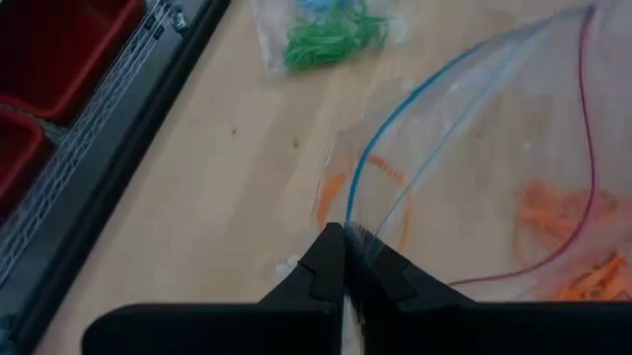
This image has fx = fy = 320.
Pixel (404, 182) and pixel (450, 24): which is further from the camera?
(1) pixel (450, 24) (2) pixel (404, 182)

(1)

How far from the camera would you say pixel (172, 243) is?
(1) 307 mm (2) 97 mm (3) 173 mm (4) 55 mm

(1)

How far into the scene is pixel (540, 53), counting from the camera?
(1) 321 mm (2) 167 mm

(1)

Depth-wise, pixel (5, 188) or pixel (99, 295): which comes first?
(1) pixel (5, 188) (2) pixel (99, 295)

(2)

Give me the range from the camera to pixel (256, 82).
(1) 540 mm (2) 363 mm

(2)

